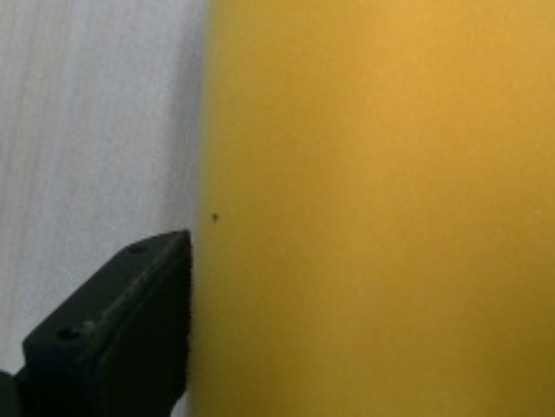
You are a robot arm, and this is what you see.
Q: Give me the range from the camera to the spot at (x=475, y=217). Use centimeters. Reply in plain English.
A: The photo places the spot at (x=475, y=217) at a depth of 6.7 centimetres.
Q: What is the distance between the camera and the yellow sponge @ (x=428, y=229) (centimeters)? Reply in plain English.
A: Seen from the camera, the yellow sponge @ (x=428, y=229) lies at a depth of 6.8 centimetres.
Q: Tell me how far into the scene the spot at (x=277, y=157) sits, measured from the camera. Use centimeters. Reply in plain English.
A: The camera depth at the spot at (x=277, y=157) is 7.0 centimetres.
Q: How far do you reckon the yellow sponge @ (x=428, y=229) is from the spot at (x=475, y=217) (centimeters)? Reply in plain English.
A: The distance of the yellow sponge @ (x=428, y=229) from the spot at (x=475, y=217) is about 0.6 centimetres.
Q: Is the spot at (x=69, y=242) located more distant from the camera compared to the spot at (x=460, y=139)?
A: Yes.
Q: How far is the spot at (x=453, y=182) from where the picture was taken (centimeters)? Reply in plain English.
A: The distance between the lens and the spot at (x=453, y=182) is 6.8 centimetres.
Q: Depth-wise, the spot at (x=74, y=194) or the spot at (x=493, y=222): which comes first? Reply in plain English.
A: Weighing the spot at (x=74, y=194) against the spot at (x=493, y=222) for camera distance, the nearer is the spot at (x=493, y=222).
